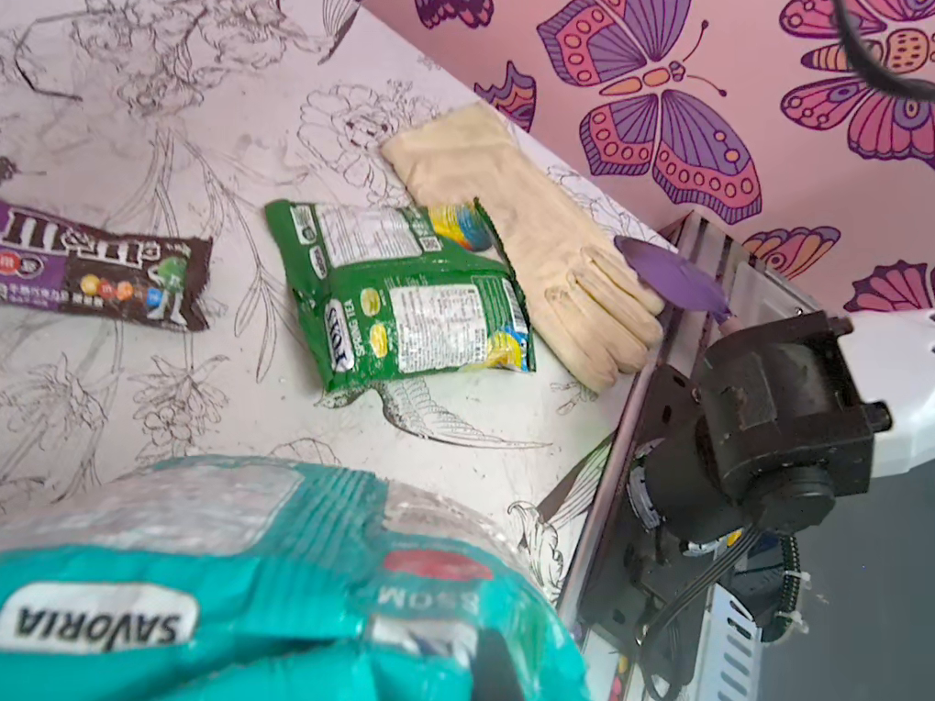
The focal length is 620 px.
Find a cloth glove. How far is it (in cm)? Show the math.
Position in the image: (459, 161)
Edges: (427, 124), (644, 363)
Span in the image = √((644 − 427)² + (363 − 124)²) = 323 px
Actual span ≈ 24.5 cm
Distance = focal length × actual span / span in the image = 620 × 24.5 / 323 = 47.0 cm
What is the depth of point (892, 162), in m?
0.52
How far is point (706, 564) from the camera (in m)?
0.38
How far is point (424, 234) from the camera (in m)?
0.41
